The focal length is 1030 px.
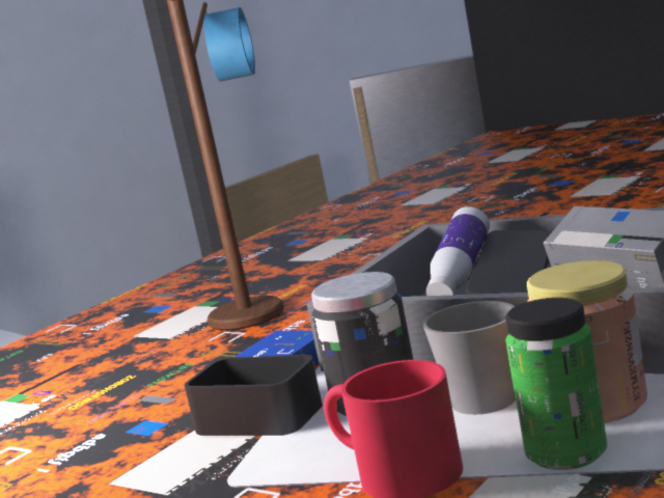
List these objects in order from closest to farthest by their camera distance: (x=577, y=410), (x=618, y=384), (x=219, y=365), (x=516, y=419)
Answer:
(x=577, y=410)
(x=618, y=384)
(x=516, y=419)
(x=219, y=365)

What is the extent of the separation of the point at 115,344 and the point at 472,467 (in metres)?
0.665

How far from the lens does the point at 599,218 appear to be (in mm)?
1000

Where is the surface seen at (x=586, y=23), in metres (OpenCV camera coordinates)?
(0.570, -0.505, 2.305)

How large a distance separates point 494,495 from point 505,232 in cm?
49.6

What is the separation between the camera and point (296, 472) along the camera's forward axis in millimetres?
851

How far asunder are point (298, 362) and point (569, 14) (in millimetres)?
1584

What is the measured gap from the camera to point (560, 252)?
99.7 cm

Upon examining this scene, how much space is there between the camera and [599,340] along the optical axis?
0.804m

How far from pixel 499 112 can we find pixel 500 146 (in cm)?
26.2

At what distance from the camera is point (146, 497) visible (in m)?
0.865

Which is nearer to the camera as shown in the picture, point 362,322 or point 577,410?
point 577,410

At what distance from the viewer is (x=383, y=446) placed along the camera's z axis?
76.0 centimetres

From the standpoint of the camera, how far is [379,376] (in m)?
0.824

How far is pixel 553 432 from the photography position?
2.465 ft

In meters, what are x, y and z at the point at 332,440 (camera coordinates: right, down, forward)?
(0.000, 0.167, 0.900)

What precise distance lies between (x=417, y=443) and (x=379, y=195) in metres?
1.254

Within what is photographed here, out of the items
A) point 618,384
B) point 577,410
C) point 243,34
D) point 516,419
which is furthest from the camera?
point 243,34

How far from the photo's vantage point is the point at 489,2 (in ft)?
7.971

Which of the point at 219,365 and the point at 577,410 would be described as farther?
the point at 219,365

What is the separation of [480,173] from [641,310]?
112.4 cm

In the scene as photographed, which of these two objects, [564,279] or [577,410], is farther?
[564,279]

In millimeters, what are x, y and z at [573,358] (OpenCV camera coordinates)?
(173, 78, 738)
